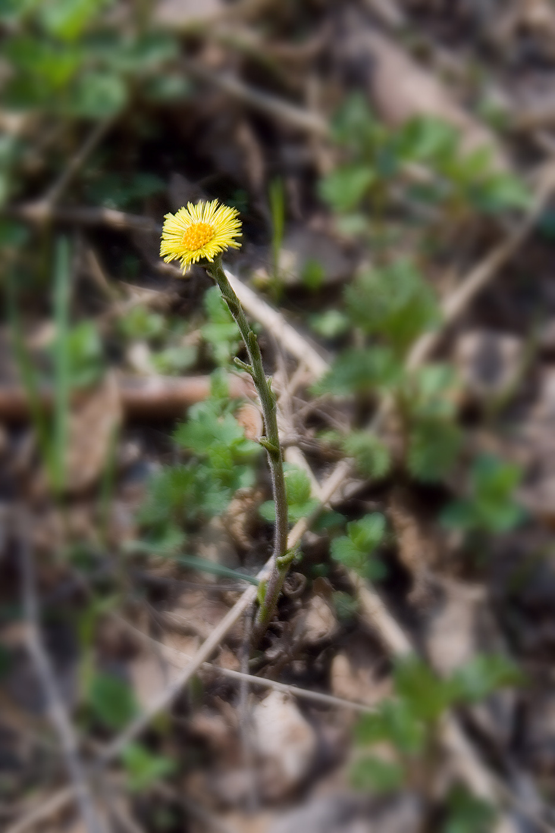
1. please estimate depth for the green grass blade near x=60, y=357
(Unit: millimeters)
391 mm
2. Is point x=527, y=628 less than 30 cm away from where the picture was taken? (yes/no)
no
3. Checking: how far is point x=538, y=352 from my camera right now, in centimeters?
47.9 cm
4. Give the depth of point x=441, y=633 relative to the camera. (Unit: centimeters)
38.5 cm
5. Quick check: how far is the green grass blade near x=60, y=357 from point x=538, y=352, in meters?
0.212 m
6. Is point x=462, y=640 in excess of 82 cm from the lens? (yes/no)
no
